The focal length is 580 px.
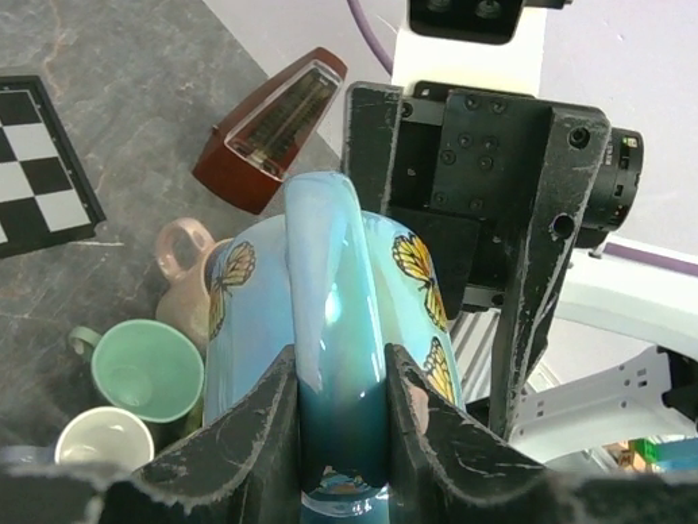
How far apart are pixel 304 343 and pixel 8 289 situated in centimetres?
48.1

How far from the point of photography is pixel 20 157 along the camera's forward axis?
1.699ft

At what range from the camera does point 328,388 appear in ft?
0.348

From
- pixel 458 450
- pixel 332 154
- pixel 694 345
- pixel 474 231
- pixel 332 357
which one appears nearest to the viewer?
pixel 458 450

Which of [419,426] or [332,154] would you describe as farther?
[332,154]

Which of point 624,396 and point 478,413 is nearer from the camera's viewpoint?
point 624,396

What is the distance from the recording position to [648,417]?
1.482 ft

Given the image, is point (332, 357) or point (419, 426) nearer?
point (419, 426)

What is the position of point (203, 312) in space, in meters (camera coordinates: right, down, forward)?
(-0.125, 0.044, 0.501)

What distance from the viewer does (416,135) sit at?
24.0 cm

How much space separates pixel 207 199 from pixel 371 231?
522 mm

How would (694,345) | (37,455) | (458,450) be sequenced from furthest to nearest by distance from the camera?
1. (37,455)
2. (694,345)
3. (458,450)

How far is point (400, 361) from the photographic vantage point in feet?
0.400

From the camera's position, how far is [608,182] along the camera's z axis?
0.297m

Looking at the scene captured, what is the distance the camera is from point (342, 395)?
102mm

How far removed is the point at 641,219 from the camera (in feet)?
2.377

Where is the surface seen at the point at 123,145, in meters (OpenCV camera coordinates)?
(-0.243, -0.125, 0.631)

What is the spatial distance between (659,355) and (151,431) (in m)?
0.418

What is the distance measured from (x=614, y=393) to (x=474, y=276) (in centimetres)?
29.0

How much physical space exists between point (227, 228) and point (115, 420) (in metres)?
0.285

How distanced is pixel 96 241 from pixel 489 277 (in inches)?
17.22

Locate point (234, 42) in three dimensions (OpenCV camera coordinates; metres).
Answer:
(-0.156, -0.298, 0.801)

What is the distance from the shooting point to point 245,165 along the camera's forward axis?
64.2cm
